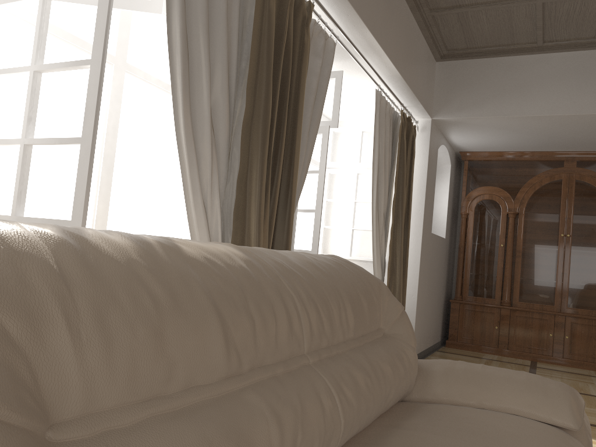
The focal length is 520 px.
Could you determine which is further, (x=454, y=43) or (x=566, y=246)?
(x=566, y=246)

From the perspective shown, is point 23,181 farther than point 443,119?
No

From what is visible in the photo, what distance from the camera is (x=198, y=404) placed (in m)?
0.76

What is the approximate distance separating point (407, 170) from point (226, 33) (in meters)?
2.84

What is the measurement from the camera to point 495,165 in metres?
5.99

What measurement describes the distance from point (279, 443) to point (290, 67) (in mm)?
1990

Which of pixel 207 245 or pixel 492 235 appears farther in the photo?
pixel 492 235

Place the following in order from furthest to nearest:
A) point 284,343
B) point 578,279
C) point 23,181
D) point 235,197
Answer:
point 578,279, point 235,197, point 23,181, point 284,343

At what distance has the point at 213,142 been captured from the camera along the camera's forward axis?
6.76 feet

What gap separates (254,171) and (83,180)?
71cm

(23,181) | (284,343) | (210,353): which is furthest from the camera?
(23,181)

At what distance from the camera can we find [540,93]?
178 inches

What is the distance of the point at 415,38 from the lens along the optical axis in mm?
4171

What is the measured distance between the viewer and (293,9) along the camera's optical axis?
2559mm

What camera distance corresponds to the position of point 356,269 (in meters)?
1.76

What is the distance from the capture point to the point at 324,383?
1.08 m

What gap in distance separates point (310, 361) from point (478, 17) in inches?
150

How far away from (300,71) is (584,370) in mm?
4593

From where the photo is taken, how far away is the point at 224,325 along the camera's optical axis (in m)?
0.87

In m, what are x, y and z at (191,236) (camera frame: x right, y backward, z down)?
(-0.42, -2.06, 0.05)

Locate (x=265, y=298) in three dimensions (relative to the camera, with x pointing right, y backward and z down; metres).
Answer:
(-0.07, -1.04, 0.15)

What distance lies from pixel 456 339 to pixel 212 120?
4.72 metres

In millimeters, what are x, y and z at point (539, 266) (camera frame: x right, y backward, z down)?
(2655, -5681, 477)
